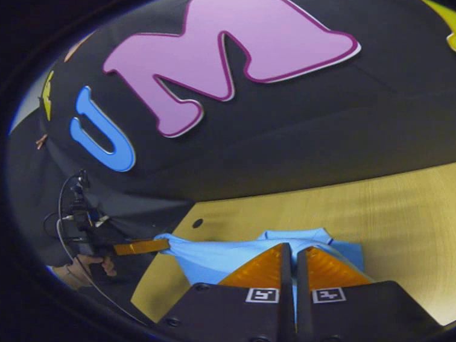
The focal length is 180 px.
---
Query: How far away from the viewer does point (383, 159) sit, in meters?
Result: 0.260 metres.
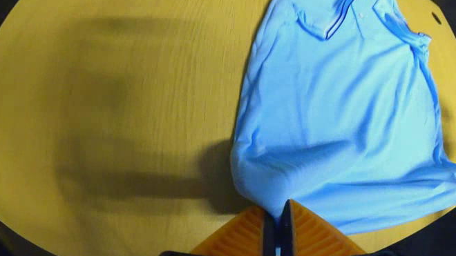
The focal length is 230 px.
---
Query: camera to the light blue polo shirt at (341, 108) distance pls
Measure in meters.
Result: 0.214 metres.
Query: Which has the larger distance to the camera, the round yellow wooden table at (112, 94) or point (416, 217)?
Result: Point (416, 217).
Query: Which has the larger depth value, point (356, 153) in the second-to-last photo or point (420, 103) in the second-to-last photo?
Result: Point (356, 153) in the second-to-last photo.
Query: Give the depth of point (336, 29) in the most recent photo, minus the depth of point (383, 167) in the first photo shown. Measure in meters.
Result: -0.041 metres.
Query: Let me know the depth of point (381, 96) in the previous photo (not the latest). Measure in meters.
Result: 0.163 metres.
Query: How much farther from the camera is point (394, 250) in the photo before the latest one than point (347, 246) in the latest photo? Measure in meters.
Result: 0.093 metres.
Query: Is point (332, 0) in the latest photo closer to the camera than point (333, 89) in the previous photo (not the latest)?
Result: No.
